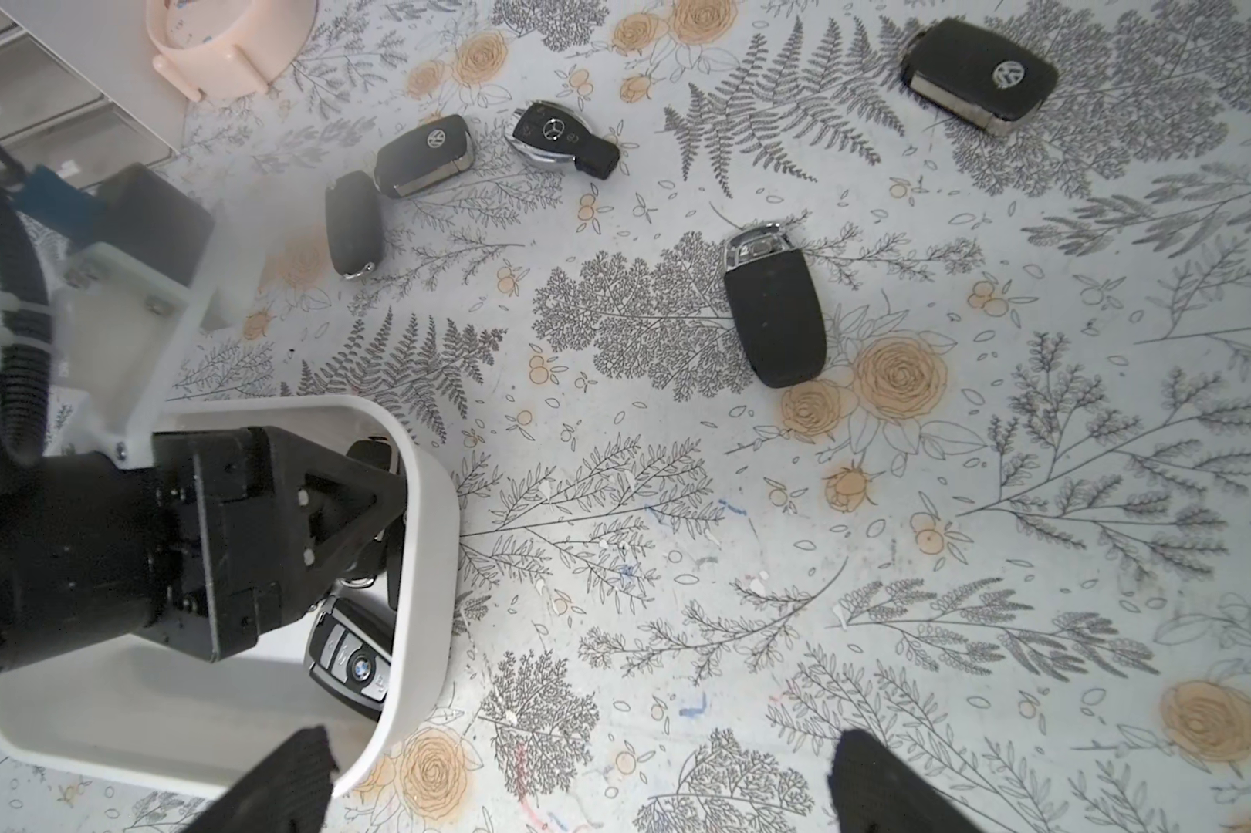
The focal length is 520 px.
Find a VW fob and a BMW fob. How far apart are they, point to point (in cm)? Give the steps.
VW fob: at (982, 72), depth ~ 24.9 cm
BMW fob: at (353, 662), depth ~ 26.2 cm
Offset across the image ~ 40.9 cm
Depth offset = 26.2 - 24.9 = 1.3 cm
Straight-line distance = sqrt(offset across the image**2 + depth offset**2) = sqrt(40.9**2 + 1.3**2) = 40.9 cm
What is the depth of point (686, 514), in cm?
25.7
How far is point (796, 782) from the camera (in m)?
0.222
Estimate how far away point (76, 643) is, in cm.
15.6
